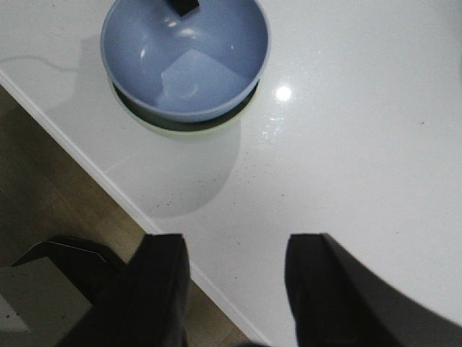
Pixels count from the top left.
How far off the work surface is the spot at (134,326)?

About 23.2 cm.

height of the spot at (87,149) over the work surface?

About 0.0 cm.

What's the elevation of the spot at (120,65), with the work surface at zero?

About 6.0 cm.

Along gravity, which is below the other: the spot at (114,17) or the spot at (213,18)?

The spot at (213,18).

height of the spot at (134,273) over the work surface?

About 22.0 cm.

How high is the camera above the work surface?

About 31.0 cm.

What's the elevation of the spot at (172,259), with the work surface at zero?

About 21.7 cm.

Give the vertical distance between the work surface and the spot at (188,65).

About 2.1 cm.

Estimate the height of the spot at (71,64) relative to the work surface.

About 0.0 cm.

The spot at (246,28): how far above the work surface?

About 6.3 cm.

